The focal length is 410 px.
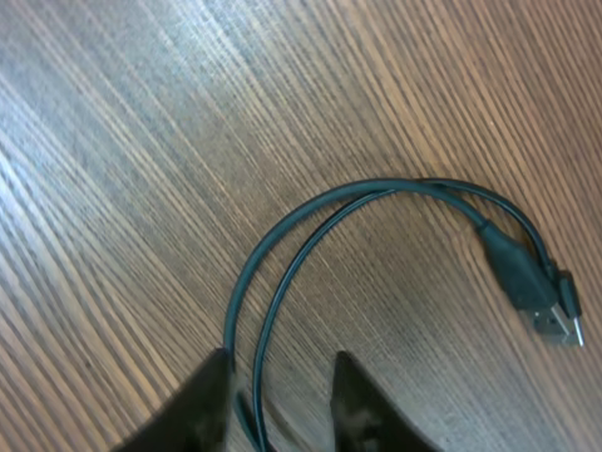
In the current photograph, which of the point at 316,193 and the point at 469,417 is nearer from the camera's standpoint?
the point at 316,193

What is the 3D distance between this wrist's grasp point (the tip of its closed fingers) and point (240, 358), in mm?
74

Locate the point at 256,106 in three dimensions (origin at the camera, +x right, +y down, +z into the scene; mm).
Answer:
(-16, -43, 145)

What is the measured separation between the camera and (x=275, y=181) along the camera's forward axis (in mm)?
151

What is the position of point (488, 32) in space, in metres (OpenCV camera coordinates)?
(0.066, -0.068, 0.144)

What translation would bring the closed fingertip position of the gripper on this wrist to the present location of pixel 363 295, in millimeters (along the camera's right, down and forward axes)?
(28, -7, 65)

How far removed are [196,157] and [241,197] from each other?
0.072ft

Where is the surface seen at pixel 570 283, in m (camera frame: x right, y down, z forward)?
(0.104, 0.022, 0.160)

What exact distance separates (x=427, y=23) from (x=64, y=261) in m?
0.159

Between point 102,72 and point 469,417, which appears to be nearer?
point 102,72

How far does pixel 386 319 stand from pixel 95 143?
0.423 ft

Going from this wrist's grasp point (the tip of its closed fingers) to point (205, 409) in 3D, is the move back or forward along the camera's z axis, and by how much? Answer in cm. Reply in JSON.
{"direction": "back", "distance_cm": 3.0}

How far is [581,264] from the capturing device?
6.37 inches

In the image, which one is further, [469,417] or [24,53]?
[469,417]

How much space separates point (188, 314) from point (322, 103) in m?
0.095

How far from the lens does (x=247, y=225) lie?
6.03 inches

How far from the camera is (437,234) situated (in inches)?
6.18

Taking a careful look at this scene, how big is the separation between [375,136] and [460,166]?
0.034m

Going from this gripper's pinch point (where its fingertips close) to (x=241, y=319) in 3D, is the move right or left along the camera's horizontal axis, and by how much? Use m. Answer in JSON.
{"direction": "left", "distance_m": 0.019}

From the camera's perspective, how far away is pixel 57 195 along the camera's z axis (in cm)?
14.8

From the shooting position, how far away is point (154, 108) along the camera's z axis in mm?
144

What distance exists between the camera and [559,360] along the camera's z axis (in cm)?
16.9

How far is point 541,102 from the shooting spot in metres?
0.150

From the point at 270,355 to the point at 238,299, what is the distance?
2.7cm

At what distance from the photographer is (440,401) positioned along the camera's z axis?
17.0cm
